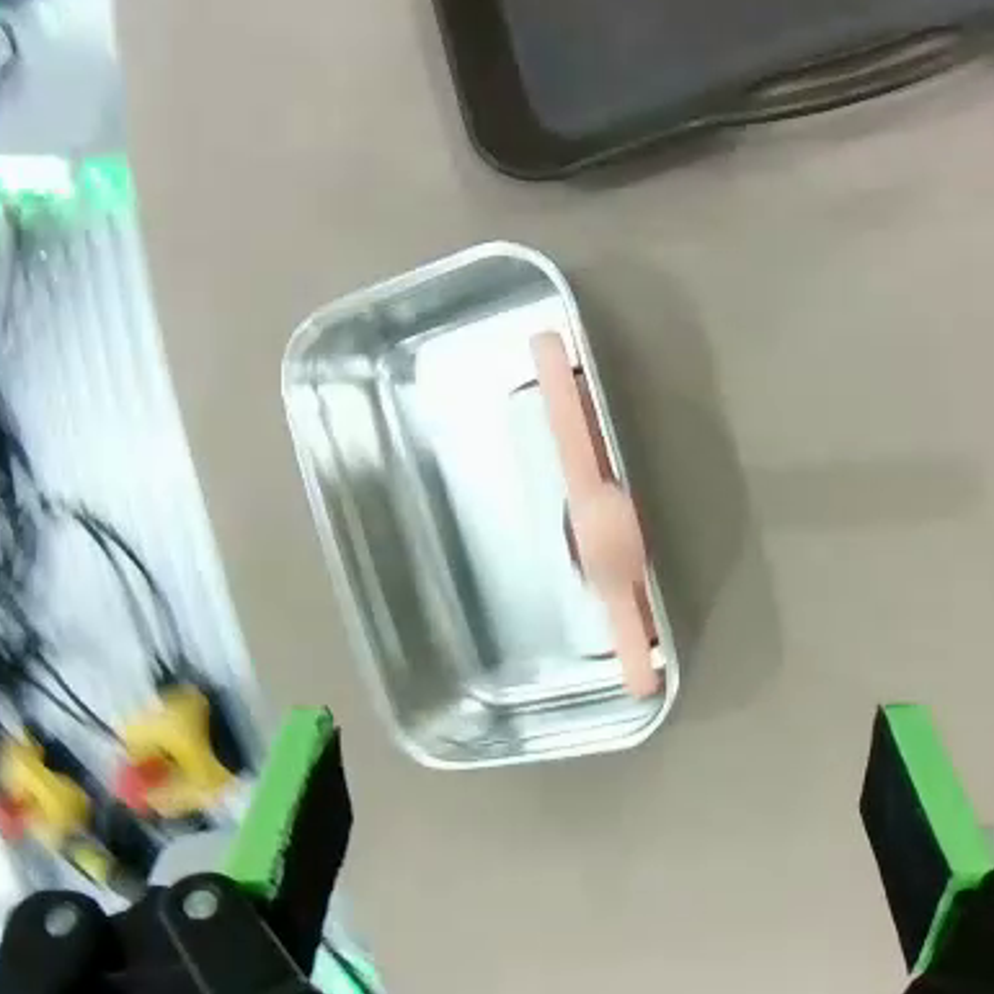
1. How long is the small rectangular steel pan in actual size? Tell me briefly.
About 188 mm.
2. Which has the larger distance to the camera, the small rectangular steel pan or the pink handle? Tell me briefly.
The small rectangular steel pan is the more distant one.
